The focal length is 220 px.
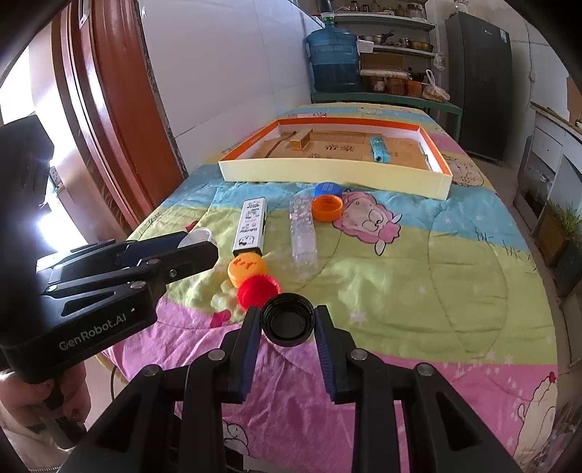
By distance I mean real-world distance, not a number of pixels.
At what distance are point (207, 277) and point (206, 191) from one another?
6.50 inches

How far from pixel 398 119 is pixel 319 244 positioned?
53.0 centimetres

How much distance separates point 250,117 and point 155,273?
54.5cm

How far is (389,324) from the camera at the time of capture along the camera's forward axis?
5.13 inches

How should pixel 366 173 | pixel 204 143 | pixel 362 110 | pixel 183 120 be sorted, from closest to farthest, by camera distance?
pixel 366 173, pixel 183 120, pixel 204 143, pixel 362 110

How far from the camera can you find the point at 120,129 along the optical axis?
0.686 feet

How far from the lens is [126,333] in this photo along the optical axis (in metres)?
0.068

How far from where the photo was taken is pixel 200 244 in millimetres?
134

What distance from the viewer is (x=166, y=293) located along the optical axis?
0.589ft

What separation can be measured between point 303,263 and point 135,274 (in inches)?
4.66

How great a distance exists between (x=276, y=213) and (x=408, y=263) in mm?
139

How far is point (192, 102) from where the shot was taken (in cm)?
31.2

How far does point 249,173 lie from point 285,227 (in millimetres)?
119

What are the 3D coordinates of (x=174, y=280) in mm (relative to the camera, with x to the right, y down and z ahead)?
(-67, 15, 117)

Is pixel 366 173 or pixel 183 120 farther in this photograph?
pixel 183 120

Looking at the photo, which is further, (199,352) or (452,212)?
(452,212)

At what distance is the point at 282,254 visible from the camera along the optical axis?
189 millimetres

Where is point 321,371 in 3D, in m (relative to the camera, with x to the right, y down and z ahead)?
(0.019, 0.069, 0.118)

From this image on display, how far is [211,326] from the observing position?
0.495 feet

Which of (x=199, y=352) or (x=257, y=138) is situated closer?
(x=199, y=352)

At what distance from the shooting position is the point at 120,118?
7.91 inches

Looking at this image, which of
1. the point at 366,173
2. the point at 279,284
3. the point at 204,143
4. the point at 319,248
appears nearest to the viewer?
the point at 279,284

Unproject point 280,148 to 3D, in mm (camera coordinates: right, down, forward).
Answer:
(-14, -180, 348)
